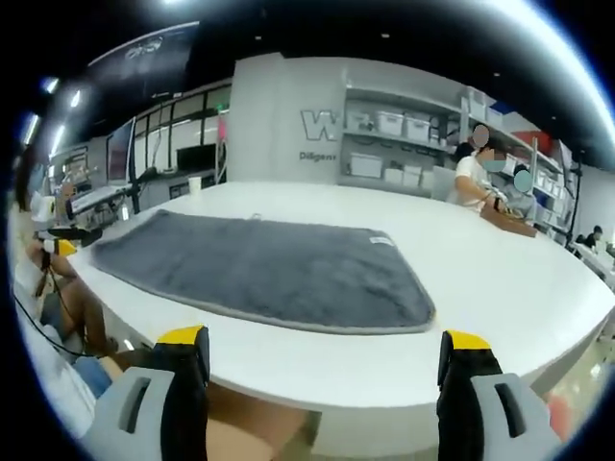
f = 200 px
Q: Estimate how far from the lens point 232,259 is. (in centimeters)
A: 32.3cm
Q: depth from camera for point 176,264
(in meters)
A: 0.287m
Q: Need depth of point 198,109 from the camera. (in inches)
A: 111.6in
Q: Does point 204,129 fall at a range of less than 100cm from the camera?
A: no
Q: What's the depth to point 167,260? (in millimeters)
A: 293mm
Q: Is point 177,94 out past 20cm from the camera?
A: yes
